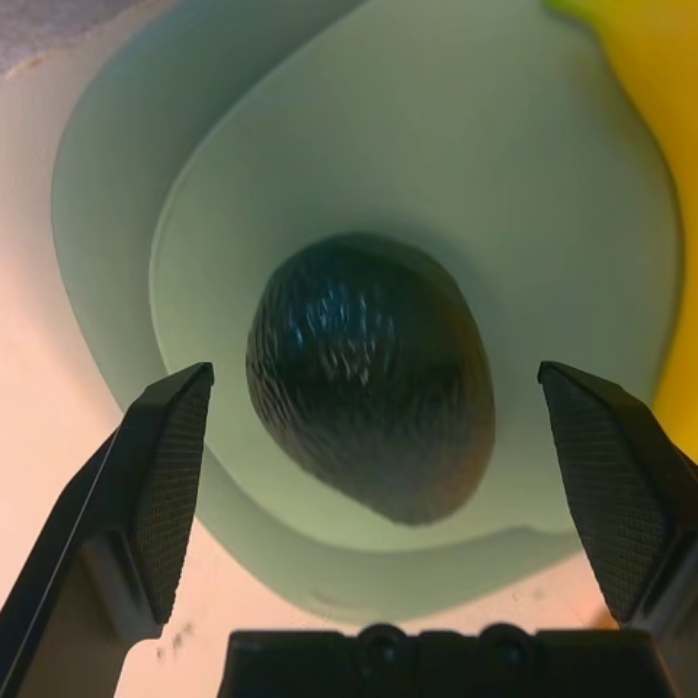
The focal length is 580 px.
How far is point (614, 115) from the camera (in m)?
0.15
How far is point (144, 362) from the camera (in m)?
0.17
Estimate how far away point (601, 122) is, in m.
0.15
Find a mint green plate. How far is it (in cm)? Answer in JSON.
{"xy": [468, 130], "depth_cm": 15.0}
